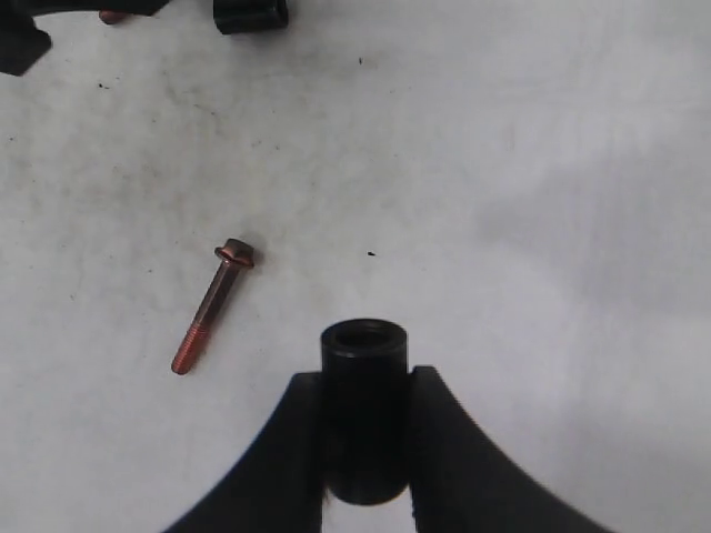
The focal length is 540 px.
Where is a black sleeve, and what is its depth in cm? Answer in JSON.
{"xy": [364, 411], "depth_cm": 10.4}
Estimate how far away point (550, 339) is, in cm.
24.1
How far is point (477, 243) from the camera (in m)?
0.25
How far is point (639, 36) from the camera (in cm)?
23.6
